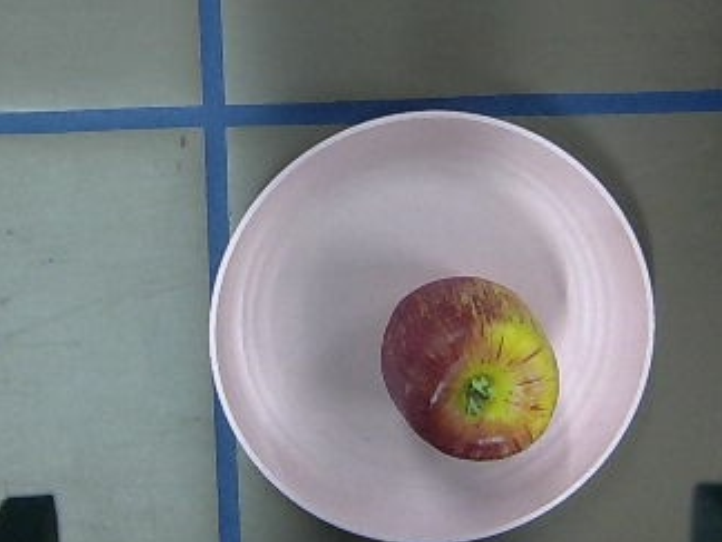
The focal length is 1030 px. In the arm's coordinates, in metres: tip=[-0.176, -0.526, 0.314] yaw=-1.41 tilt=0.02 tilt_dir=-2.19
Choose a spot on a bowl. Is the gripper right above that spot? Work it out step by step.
Bowl: pixel (406, 201)
Spot straight below the gripper: (304, 191)
Gap right in the picture: about 0.048 m
Gap up in the picture: about -0.007 m
Picture right, in the arm's axes = (cos(yaw), sin(yaw)) = (cos(-1.41), sin(-1.41)) = (0.160, -0.987)
Picture up, in the arm's axes = (-sin(yaw), cos(yaw)) = (0.987, 0.160)
Move = gap right * picture right + gap up * picture up = 0.048 * (0.160, -0.987) + (-0.007) * (0.987, 0.160) = (0.001, -0.048) m
New position = tip + move = (-0.176, -0.526) + (0.001, -0.048) = (-0.175, -0.574) m
Distance to move = sqrt(0.001^2 + (-0.048)^2) = 0.048 m
Lined up (within 0.02 m)? 0.048 >= 0.02, so no
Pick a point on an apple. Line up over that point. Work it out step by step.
Apple: pixel (466, 353)
Spot straight below the gripper: (304, 191)
Gap right in the picture: about 0.063 m
Gap up in the picture: about -0.057 m
Picture right, in the arm's axes = (cos(yaw), sin(yaw)) = (cos(-1.41), sin(-1.41)) = (0.160, -0.987)
Picture up, in the arm's axes = (-sin(yaw), cos(yaw)) = (0.987, 0.160)
Move = gap right * picture right + gap up * picture up = 0.063 * (0.160, -0.987) + (-0.057) * (0.987, 0.160) = (-0.046, -0.071) m
New position = tip + move = (-0.176, -0.526) + (-0.046, -0.071) = (-0.222, -0.597) m
Distance to move = sqrt((-0.046)^2 + (-0.071)^2) = 0.085 m
Already lined up (within 0.02 m)? 0.085 >= 0.02, so no
